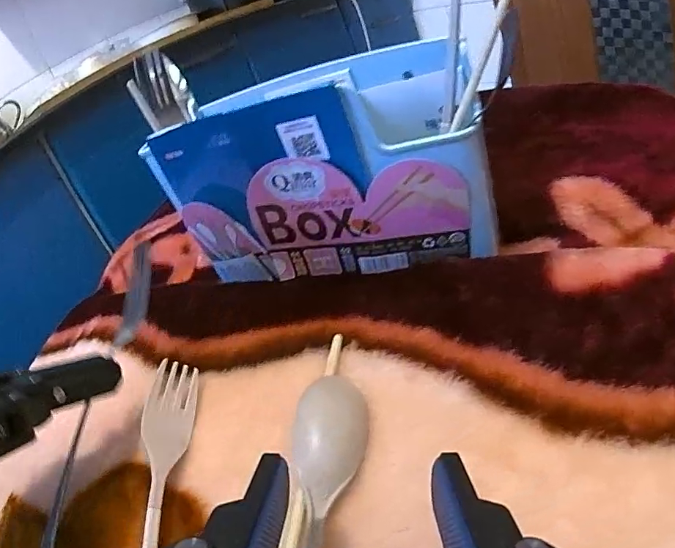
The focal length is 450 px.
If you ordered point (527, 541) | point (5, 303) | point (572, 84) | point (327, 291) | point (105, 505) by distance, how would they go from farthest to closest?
point (5, 303) → point (572, 84) → point (327, 291) → point (105, 505) → point (527, 541)

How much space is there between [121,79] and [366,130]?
706mm

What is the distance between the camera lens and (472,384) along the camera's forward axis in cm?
16.6

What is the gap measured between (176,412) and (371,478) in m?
0.11

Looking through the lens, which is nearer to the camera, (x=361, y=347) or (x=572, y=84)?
(x=361, y=347)

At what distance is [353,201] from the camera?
223 millimetres

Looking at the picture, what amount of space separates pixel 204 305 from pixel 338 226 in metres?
0.11

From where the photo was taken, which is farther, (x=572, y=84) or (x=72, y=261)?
(x=72, y=261)

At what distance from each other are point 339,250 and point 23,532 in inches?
9.74

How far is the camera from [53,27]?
94.9cm

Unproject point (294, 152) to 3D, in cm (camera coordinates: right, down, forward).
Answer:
(-2.1, -6.0, 21.4)

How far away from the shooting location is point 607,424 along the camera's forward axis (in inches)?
5.15

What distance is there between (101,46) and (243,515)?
1.42m

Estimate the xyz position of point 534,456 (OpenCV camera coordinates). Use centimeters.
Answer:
(6.7, 6.0, 13.3)

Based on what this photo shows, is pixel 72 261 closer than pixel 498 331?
No

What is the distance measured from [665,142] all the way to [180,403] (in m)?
0.38

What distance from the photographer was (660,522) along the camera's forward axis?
0.10 m

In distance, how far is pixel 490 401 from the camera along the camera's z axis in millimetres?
157

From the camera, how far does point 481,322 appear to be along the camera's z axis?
19.1cm

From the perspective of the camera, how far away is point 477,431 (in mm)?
149

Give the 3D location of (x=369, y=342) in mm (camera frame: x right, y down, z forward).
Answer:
(15, 31, 204)

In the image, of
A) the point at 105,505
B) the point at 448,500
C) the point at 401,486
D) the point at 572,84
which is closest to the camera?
the point at 448,500

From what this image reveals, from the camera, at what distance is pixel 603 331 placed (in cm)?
16.3
